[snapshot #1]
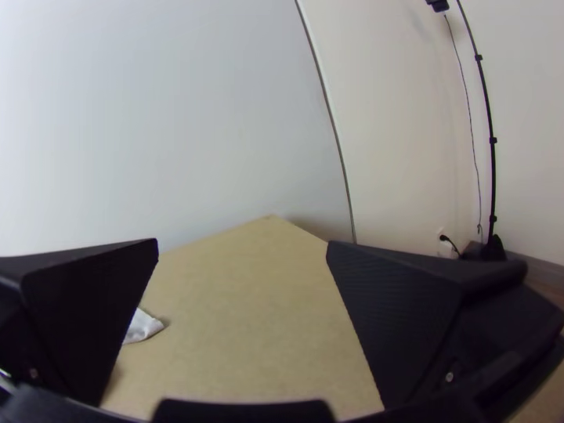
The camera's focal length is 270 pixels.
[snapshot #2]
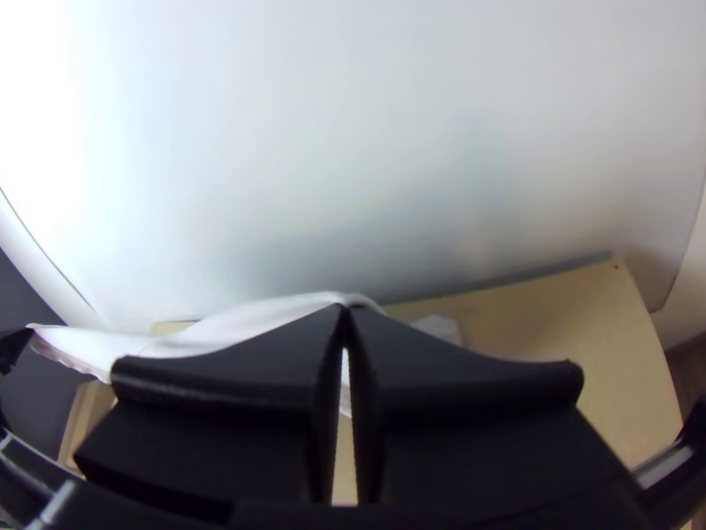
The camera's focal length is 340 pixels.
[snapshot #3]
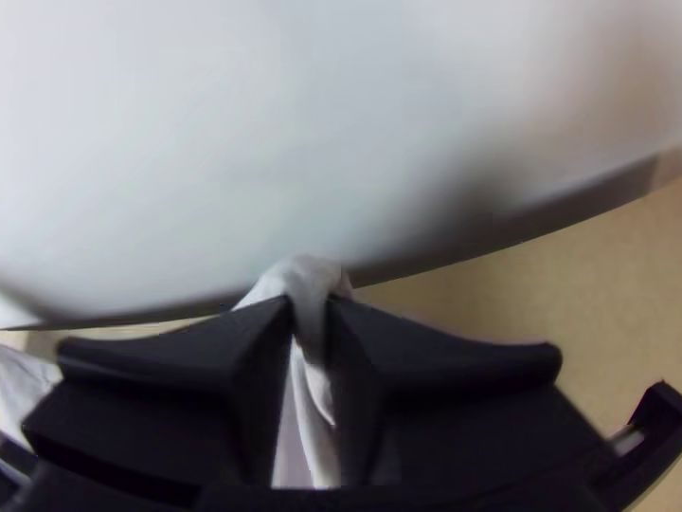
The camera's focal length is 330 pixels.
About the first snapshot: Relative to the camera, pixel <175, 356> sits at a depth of 0.244m.
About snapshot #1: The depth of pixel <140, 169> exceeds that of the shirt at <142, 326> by 0.216m.
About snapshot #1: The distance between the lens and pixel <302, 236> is 0.462m.
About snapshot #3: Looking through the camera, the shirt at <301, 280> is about 0.108m away.
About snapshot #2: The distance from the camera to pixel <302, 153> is 0.478m.
